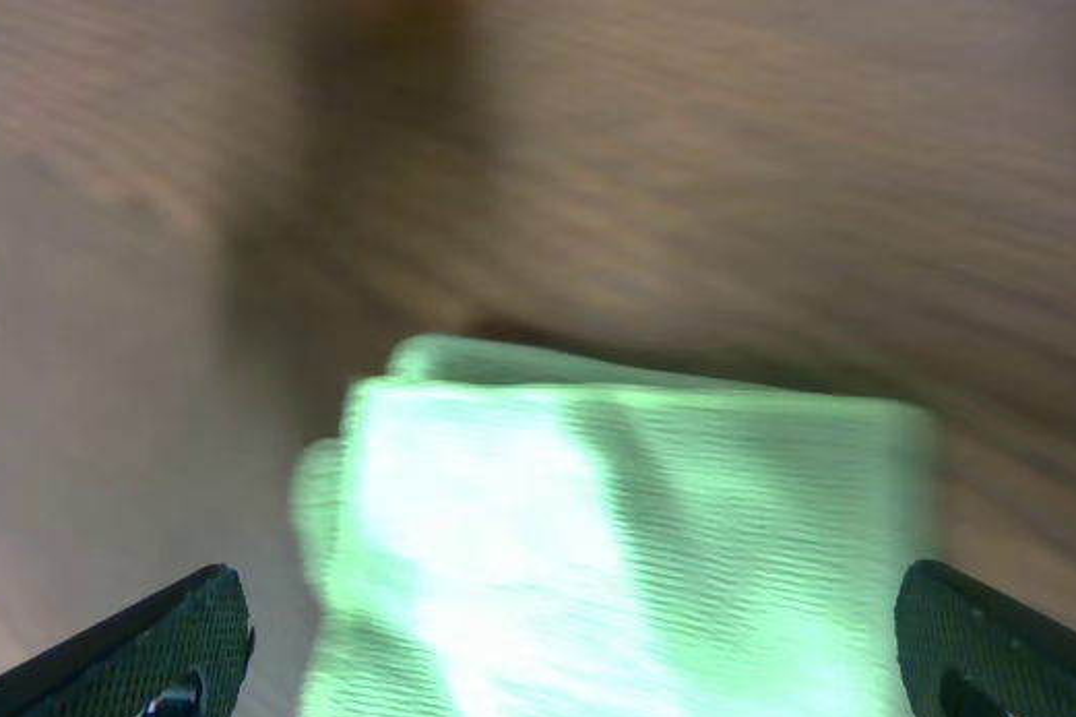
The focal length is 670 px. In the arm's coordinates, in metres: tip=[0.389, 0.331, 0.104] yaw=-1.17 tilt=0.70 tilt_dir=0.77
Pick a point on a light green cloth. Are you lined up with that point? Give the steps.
Light green cloth: pixel (612, 540)
Where the gripper would land if it went straight down: (644, 578)
Gap right in the picture ≈ -0.006 m
Gap up in the picture ≈ 0.009 m
Picture right, in the arm's axes = (cos(yaw), sin(yaw)) = (cos(-1.17), sin(-1.17)) = (0.390, -0.921)
Picture up, in the arm's axes = (-sin(yaw), cos(yaw)) = (0.921, 0.390)
Move = gap right × picture right + gap up × picture up = -0.006 × (0.390, -0.921) + 0.009 × (0.921, 0.390) = (0.006, 0.009) m
Goal = tip + move = (0.389, 0.331) + (0.006, 0.009) = (0.395, 0.340) m
Length of the move = √(0.006² + 0.009²) = 0.011 m
Lined up (within 0.02 m)? 0.011 < 0.02, so yes
